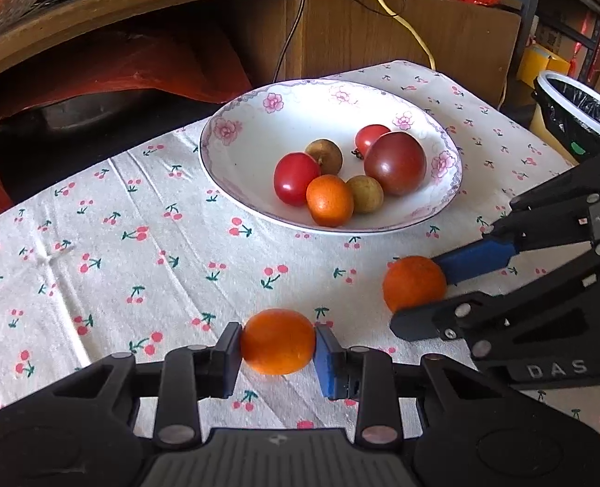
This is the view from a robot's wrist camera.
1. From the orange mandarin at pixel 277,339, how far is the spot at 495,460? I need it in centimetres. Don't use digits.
ten centimetres
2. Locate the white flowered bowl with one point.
228,133
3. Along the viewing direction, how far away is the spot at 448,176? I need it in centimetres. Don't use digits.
twenty-two centimetres
